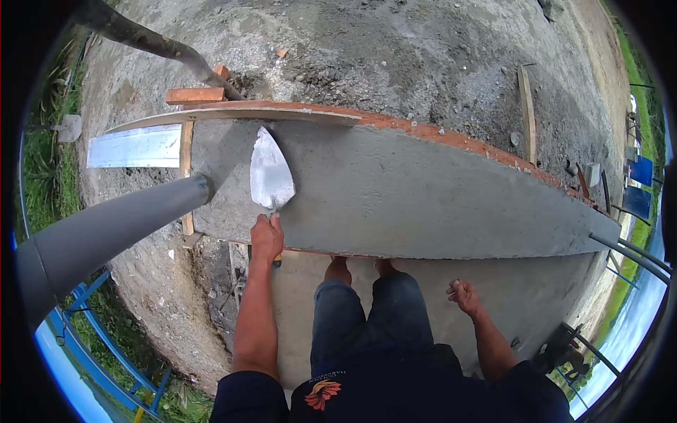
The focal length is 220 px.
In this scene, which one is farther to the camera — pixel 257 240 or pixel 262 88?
pixel 262 88

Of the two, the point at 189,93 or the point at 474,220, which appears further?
the point at 474,220

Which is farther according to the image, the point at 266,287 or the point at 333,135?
the point at 333,135

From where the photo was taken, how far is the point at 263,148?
1.632ft

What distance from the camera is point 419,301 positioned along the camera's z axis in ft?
2.064

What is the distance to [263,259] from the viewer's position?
0.397 metres

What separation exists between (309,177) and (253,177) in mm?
145

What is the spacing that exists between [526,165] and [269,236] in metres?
0.984

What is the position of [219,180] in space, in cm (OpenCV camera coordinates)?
(-35.5, -8.9, 53.6)

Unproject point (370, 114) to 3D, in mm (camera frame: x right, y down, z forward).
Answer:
(74, -281, 577)

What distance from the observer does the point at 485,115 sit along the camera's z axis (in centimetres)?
84.2

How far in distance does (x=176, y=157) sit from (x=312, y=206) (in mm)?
516

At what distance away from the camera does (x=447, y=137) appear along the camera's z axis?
607 millimetres

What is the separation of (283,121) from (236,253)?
2.148 feet

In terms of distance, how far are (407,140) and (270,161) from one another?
36.4cm

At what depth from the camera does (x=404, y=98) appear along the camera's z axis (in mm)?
785

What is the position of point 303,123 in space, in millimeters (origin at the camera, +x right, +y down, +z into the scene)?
(-107, -229, 523)

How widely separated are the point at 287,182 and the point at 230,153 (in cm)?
19.1

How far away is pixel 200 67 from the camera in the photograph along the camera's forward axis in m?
0.388

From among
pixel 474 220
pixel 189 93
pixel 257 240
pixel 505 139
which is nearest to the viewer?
pixel 257 240

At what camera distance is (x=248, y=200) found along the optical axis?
1.844ft

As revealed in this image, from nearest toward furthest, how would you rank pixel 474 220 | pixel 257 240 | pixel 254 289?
pixel 254 289 → pixel 257 240 → pixel 474 220

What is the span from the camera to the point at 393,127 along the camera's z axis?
58.6 centimetres
